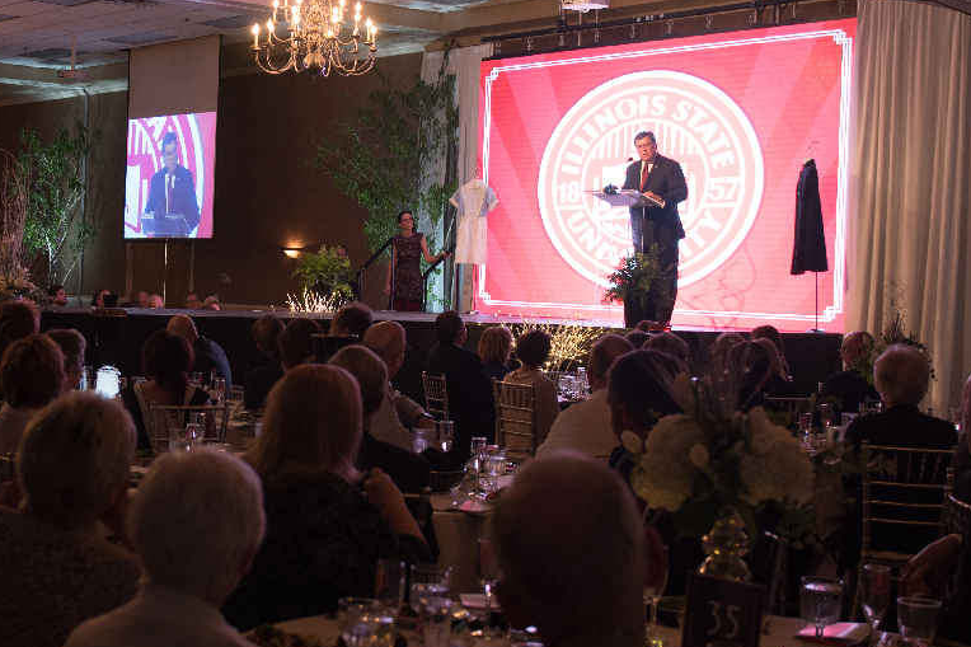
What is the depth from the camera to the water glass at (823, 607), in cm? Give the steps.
Edge pixels: (820, 577), (820, 637)
Actual size across the line of sight: about 12.3 cm
Apparent size = 637 - 577 = 60 px
Focal length: about 1350 px
Depth = focal length * actual size / apparent size = 1350 * 12.3 / 60 = 276.8 cm
